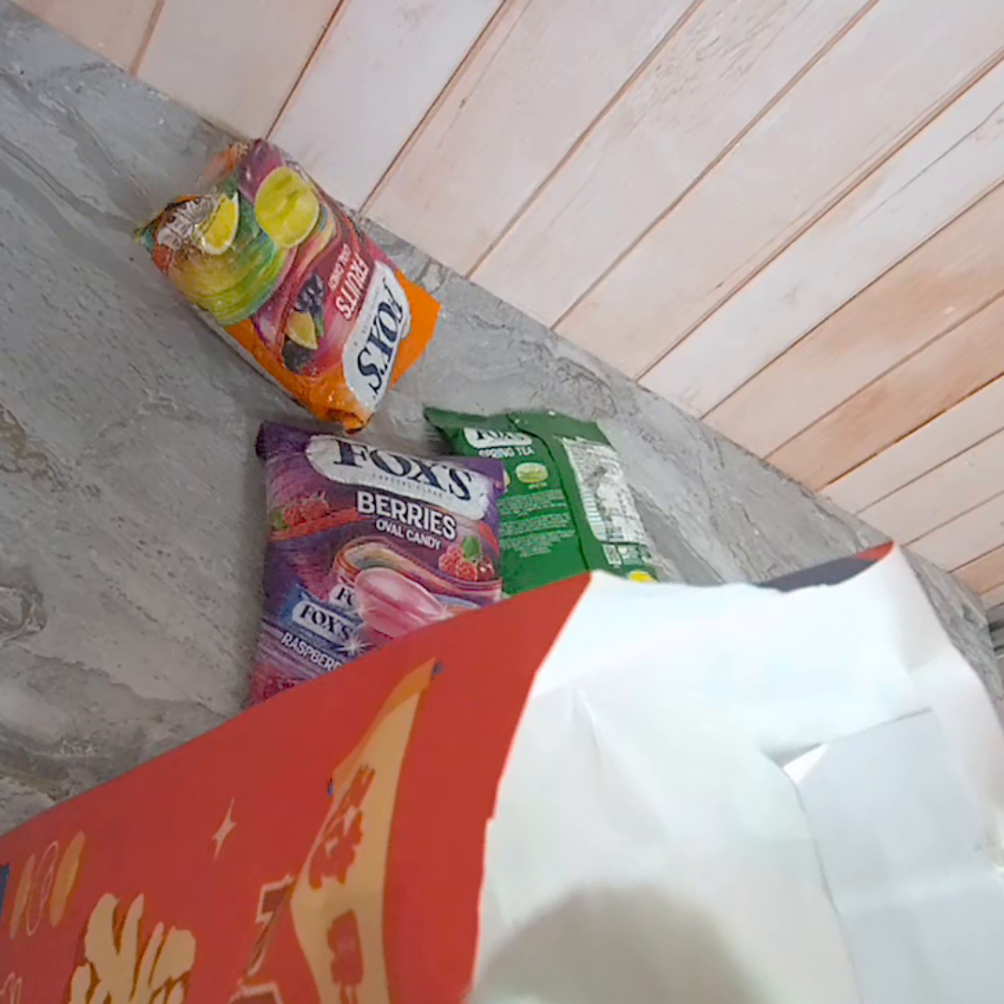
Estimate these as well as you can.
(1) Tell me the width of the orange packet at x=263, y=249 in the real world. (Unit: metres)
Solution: Approximately 0.123 m.
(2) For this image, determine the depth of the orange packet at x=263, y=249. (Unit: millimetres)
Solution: It's roughly 425 mm from the lens.
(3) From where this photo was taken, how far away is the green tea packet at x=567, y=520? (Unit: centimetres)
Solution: Roughly 51.7 cm from the viewpoint.
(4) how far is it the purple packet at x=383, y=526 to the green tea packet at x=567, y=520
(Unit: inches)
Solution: About 5.1 in apart.
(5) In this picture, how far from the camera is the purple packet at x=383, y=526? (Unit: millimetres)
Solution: Maybe 430 mm.
